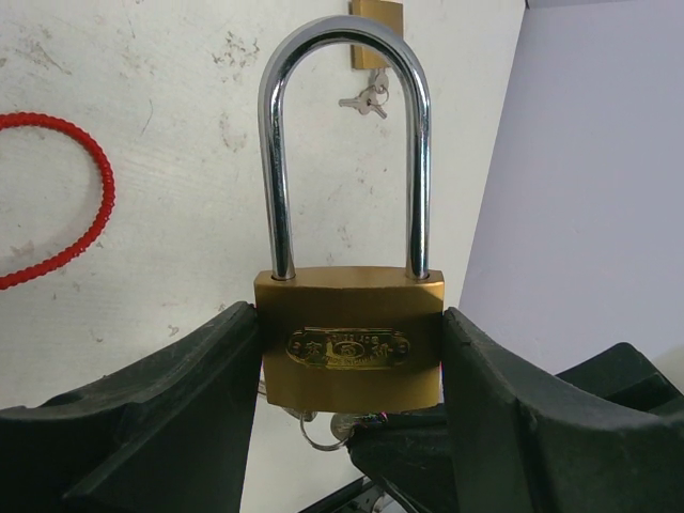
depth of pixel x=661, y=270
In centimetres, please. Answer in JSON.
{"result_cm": 62.4}
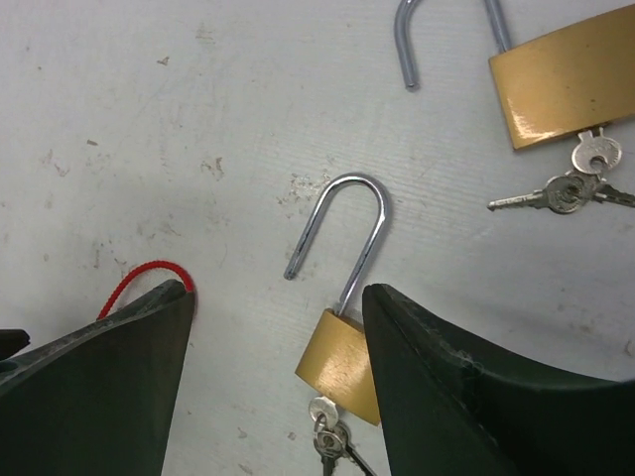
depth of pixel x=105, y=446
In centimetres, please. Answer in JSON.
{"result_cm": 7.7}
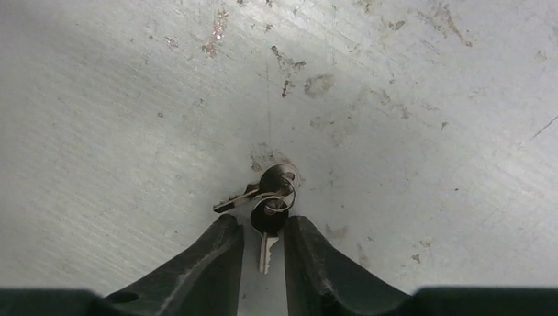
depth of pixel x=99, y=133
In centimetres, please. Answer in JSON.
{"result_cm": 14.3}
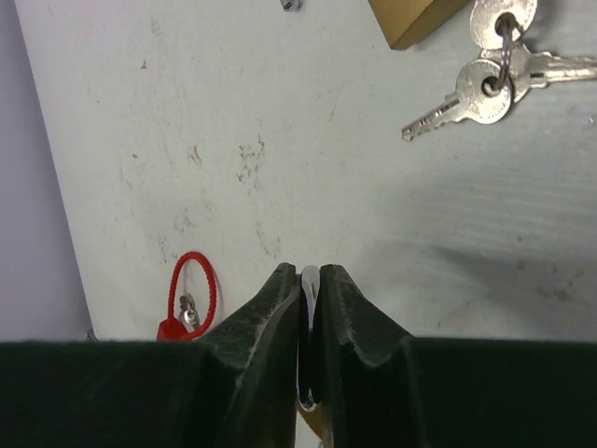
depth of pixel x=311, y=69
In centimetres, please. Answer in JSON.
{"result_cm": 18.2}
